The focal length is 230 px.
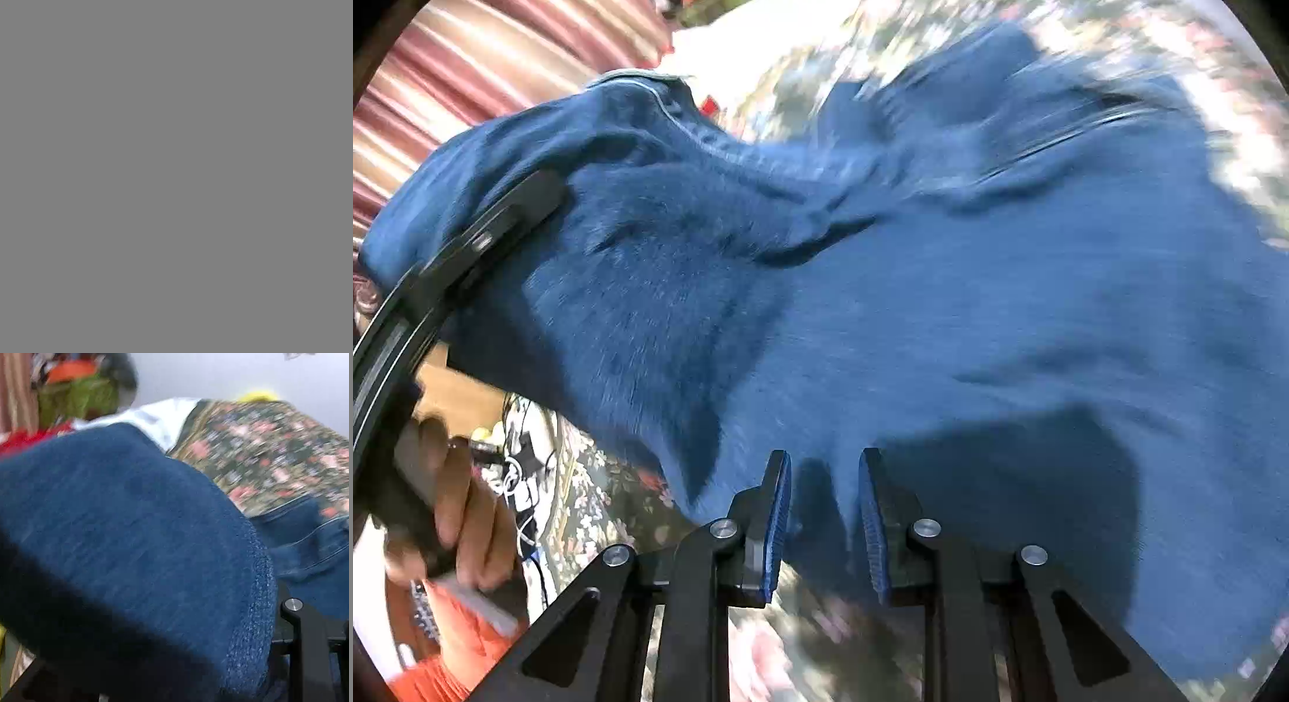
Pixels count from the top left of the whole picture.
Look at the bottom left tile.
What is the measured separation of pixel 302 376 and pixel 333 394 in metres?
0.223

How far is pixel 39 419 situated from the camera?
4.236 ft

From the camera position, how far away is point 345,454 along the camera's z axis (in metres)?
0.498

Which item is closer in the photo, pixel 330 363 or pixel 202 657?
pixel 202 657

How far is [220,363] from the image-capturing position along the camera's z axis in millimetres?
1112

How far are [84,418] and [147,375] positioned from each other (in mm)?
515

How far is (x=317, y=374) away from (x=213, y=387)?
25.85 inches

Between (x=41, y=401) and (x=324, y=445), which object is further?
(x=41, y=401)

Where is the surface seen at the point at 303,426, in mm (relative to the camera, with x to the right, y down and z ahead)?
(362, -289, 544)

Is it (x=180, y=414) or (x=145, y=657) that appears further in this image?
(x=180, y=414)

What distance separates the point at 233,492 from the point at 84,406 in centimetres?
121.1

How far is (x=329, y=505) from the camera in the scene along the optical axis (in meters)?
0.312

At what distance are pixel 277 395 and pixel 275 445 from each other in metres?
0.914

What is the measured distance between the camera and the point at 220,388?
1221 mm

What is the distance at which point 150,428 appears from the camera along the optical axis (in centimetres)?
56.7

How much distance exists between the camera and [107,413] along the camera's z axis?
1404 millimetres

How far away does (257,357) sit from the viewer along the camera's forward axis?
1.006 m

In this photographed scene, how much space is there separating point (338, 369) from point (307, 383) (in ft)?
0.741

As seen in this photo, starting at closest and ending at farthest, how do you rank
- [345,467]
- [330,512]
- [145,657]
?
1. [145,657]
2. [330,512]
3. [345,467]

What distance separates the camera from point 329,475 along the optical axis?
0.464 m

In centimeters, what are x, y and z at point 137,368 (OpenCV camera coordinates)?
(-30.6, -105.8, 129.0)

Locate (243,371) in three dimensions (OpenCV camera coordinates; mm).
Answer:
(371, -923, 1098)

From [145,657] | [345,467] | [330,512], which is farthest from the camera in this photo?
[345,467]
